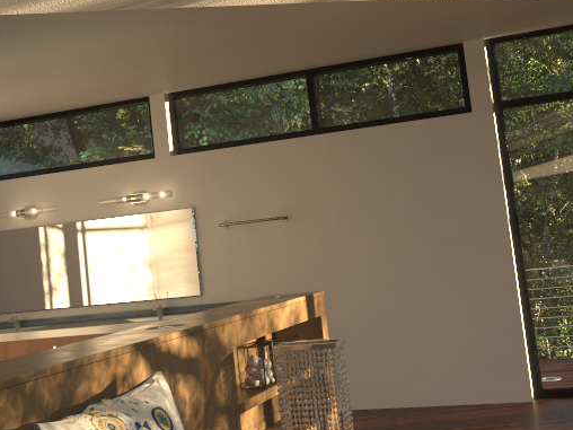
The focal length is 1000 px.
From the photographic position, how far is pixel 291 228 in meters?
7.36

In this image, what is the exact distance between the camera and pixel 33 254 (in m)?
8.05

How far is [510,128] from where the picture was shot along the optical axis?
6959 mm

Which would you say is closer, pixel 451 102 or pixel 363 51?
pixel 363 51

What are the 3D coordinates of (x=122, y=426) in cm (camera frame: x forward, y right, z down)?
(248, -40, 52)

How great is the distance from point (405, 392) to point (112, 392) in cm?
452

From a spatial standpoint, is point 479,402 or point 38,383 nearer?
point 38,383

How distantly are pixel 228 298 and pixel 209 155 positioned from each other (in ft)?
3.57

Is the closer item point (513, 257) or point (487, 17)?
point (487, 17)

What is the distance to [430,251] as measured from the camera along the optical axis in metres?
7.04

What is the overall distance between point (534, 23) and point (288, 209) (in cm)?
224

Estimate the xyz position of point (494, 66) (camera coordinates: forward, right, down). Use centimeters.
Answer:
(698, 146, -104)

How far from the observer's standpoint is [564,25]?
22.3ft

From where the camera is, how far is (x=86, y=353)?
2824 millimetres

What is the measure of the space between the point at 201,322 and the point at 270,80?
4.14 m

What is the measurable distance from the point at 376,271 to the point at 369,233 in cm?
27

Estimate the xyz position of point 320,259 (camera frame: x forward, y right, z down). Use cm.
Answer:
(729, 25, 31)

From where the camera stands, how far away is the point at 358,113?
7279mm

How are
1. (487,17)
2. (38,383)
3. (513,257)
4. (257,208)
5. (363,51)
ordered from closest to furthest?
(38,383) → (487,17) → (363,51) → (513,257) → (257,208)

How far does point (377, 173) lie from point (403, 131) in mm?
351

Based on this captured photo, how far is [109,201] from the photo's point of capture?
7714mm

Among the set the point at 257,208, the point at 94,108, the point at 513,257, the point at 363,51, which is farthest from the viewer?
the point at 94,108

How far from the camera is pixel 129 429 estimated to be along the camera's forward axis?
2494 millimetres
